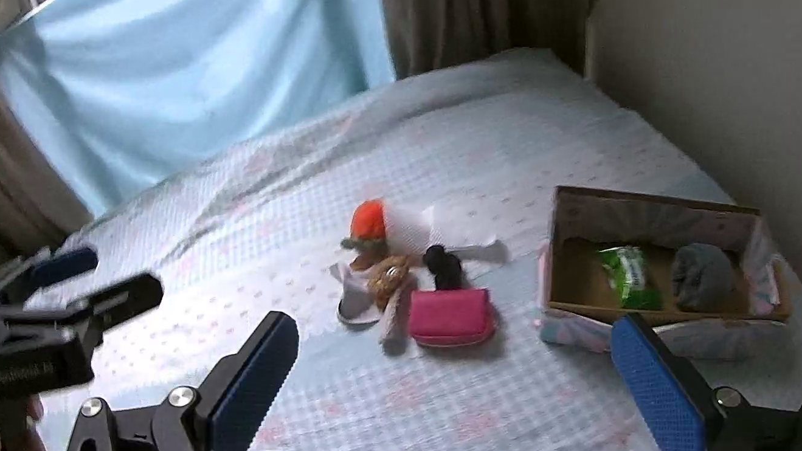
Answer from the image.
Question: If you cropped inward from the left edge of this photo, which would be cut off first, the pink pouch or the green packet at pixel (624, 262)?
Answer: the pink pouch

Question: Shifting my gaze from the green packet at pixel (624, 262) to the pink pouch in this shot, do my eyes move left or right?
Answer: left

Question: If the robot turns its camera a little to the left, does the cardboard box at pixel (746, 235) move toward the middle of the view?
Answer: no

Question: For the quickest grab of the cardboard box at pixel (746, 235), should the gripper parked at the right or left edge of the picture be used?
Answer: right

